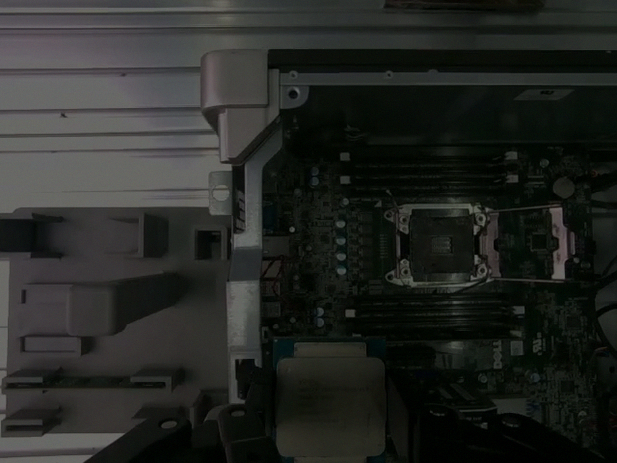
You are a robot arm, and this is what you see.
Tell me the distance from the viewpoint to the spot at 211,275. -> 35.5 cm
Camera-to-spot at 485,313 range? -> 34.3 cm
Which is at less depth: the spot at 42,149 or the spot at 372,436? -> the spot at 372,436
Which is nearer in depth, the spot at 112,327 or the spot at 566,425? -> the spot at 112,327
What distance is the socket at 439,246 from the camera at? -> 34.5 cm
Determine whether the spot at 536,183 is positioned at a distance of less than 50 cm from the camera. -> yes
